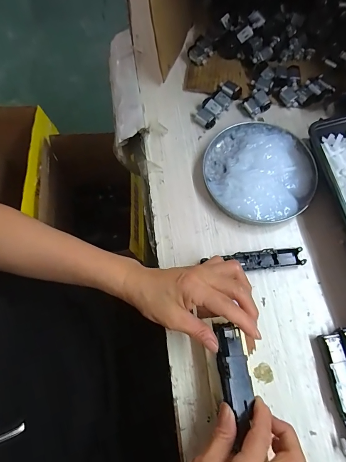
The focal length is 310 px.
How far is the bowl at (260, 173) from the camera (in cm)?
39.5
